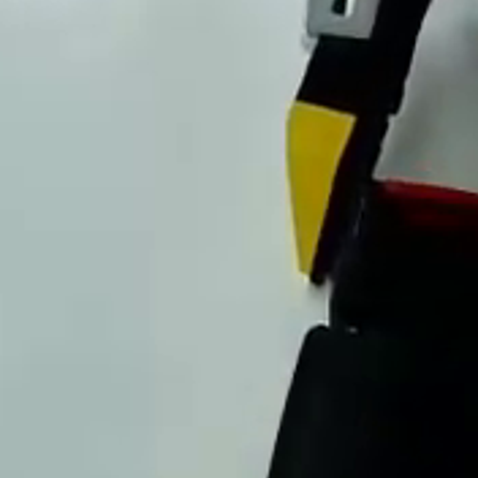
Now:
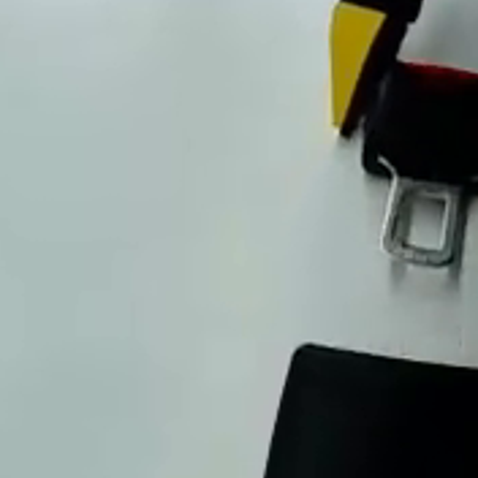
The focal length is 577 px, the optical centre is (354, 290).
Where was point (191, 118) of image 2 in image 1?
[182, 116]
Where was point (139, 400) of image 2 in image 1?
[137, 405]
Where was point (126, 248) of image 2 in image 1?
[120, 251]
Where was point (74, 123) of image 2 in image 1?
[65, 126]
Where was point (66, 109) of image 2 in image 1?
[57, 113]
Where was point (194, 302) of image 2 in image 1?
[189, 304]
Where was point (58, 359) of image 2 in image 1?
[55, 367]
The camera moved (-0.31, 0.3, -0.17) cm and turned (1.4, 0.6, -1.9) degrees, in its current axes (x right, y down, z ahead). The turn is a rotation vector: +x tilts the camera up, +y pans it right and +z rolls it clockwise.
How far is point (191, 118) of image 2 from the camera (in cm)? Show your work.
Same point in image 1: (182, 116)
Lens distortion: too large to triangulate
Estimated depth: about 21.1 cm
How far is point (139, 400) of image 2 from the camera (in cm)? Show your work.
Same point in image 1: (137, 405)
Lens distortion: too large to triangulate
Estimated depth: about 14.4 cm
